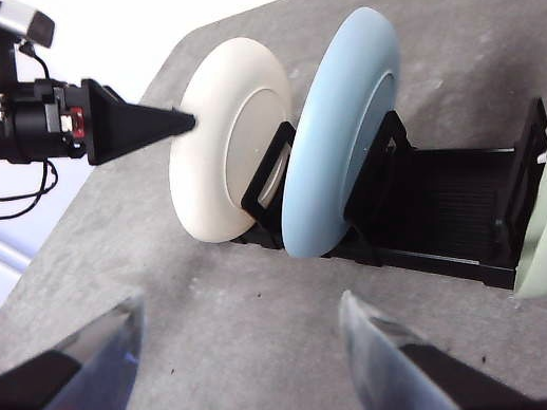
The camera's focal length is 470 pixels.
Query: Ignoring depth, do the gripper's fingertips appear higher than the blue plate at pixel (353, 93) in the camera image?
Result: No.
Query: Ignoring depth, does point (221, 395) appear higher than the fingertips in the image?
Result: No.
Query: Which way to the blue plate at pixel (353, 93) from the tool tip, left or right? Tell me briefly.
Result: Looks like right.
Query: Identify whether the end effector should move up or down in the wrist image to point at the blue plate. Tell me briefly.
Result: Up, in the camera frame.
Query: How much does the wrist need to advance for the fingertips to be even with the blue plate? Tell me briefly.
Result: 190 mm from the fingertips.
